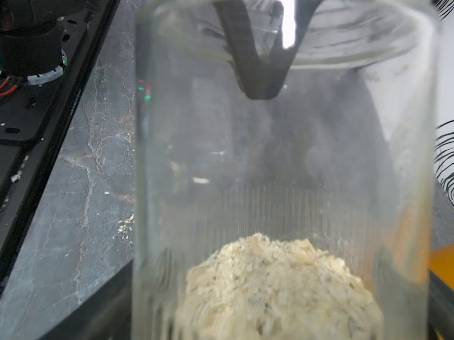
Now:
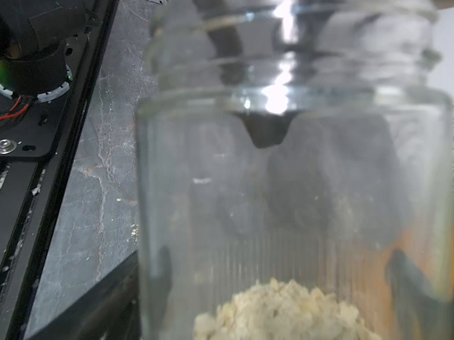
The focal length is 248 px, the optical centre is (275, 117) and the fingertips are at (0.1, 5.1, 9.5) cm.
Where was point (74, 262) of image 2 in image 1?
[51, 258]
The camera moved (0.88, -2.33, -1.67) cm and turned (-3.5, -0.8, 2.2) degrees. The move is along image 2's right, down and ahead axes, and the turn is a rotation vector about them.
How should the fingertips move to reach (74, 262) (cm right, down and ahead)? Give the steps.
In image 1: (51, 258)
Lens distortion: small, but non-square pixels can throw off triangulation
Depth ≈ 23.5 cm
Right of the camera ≈ -19.1 cm
Down from the camera ≈ 12.9 cm
Offset = (right, down, depth) - fingertips = (-19.1, 12.9, 23.5) - (0.1, 5.1, 9.5) = (-19.2, 7.8, 14.0) cm
Is that point where the fingertips would close? no
